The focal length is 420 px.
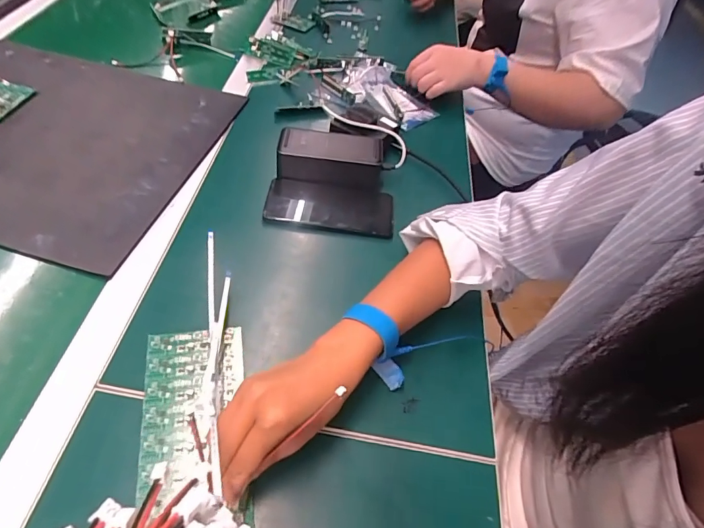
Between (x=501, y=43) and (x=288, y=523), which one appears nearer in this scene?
(x=288, y=523)

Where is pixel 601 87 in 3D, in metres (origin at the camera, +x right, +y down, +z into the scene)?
(0.374, -0.267, 0.671)

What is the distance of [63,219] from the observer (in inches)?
17.74

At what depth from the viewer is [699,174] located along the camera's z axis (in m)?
0.245

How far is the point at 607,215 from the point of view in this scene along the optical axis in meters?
0.304

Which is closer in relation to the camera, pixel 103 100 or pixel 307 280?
pixel 307 280

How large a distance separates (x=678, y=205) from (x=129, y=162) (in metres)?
0.544

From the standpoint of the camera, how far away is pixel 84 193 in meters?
0.474

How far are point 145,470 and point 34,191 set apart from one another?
0.354 meters

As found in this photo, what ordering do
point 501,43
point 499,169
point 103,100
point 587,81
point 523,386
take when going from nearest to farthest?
point 523,386
point 103,100
point 587,81
point 501,43
point 499,169

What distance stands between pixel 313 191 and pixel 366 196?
6.7 centimetres

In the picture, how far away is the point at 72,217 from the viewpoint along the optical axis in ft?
1.491

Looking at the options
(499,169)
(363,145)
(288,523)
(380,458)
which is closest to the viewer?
(288,523)

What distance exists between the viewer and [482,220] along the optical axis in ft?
1.300

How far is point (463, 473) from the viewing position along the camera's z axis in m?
0.357

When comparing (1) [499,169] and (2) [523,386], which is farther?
(1) [499,169]

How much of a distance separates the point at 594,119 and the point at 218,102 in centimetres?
58.8

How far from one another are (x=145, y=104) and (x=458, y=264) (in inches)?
19.18

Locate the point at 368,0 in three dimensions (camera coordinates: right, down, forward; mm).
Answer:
(30, -535, 865)

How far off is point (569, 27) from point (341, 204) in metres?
0.490

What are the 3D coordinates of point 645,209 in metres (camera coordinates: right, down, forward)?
(0.176, -0.033, 0.269)

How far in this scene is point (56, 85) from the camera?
59.4cm

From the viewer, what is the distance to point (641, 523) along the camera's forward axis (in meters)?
0.245
